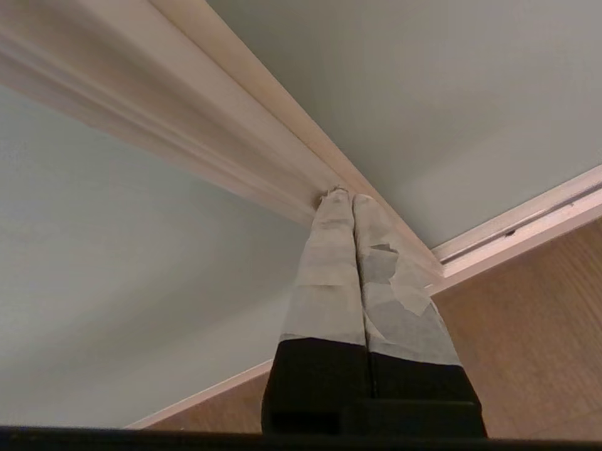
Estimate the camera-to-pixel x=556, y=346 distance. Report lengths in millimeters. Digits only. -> 574
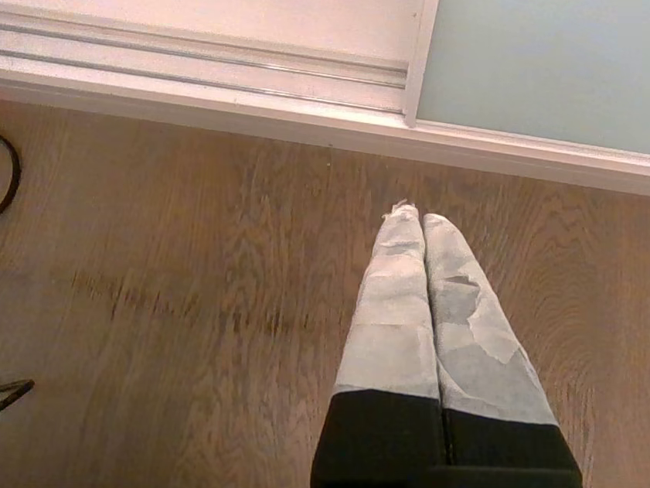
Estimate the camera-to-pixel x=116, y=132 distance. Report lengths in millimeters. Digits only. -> 788
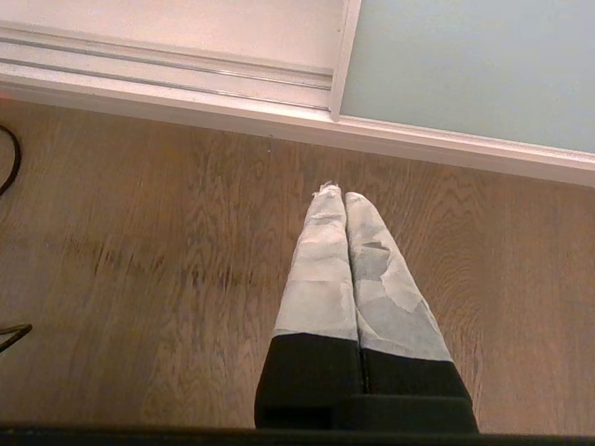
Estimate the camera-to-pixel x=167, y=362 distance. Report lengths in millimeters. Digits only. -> 639
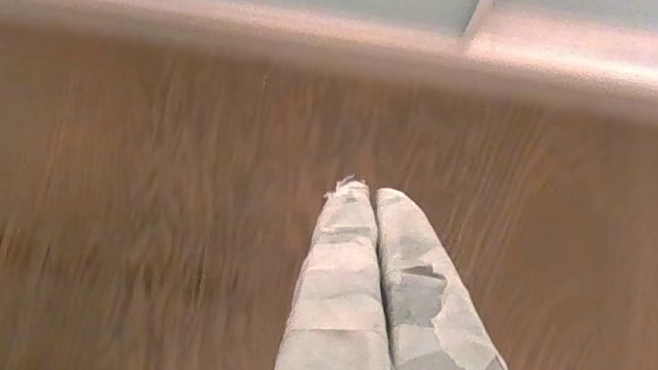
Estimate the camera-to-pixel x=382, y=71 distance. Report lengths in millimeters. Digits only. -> 741
